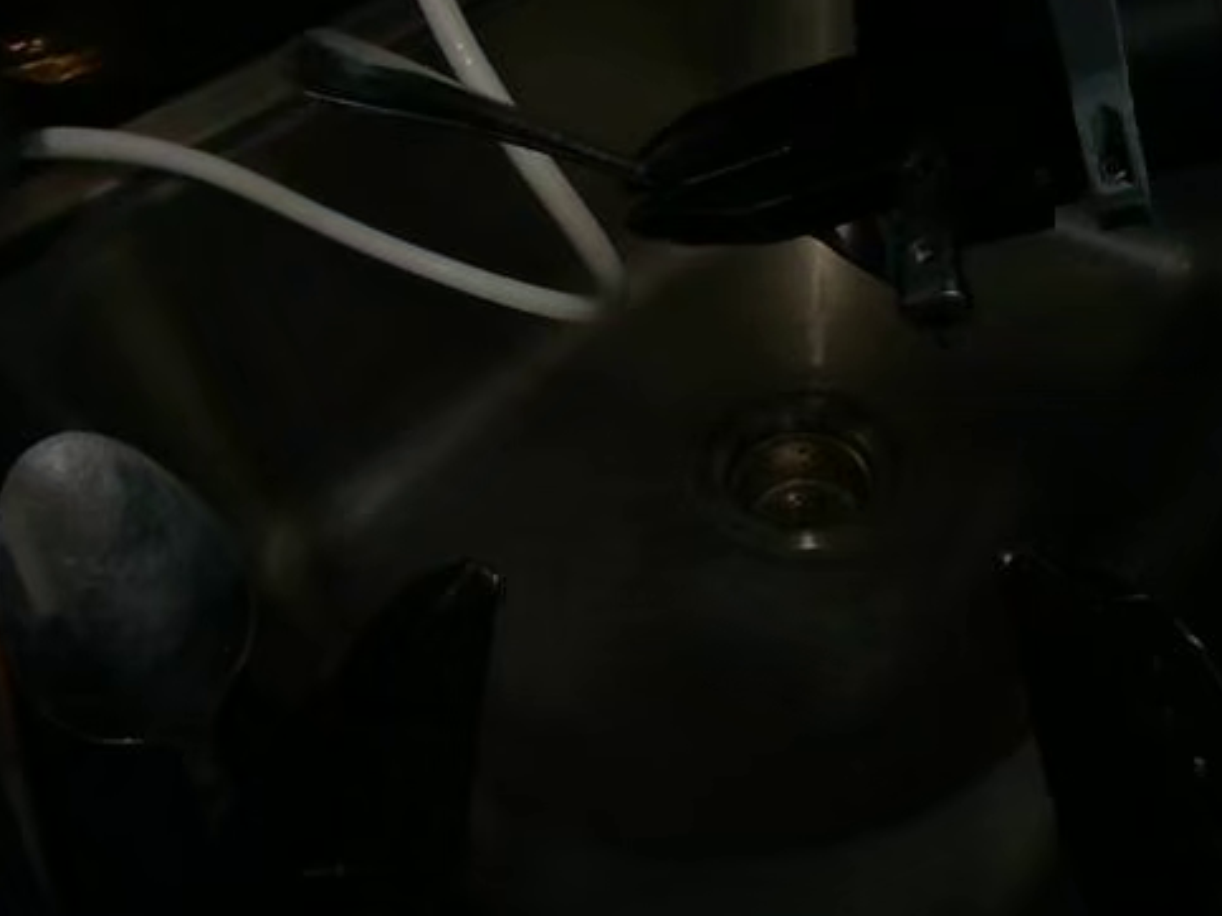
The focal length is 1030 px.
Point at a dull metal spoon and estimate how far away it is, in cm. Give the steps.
Location: (112, 570)
Edges: (101, 743), (139, 455)
Size in pixels = √((139 − 101)² + (743 − 455)²) = 290 px
Real size ≈ 5.4 cm
Distance = focal length × real size / size in pixels = 1030 × 5.4 / 290 = 19.2 cm
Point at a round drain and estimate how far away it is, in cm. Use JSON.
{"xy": [800, 471], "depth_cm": 51.1}
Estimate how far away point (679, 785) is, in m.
0.396
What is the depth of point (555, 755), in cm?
40.8
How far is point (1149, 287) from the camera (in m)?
0.547
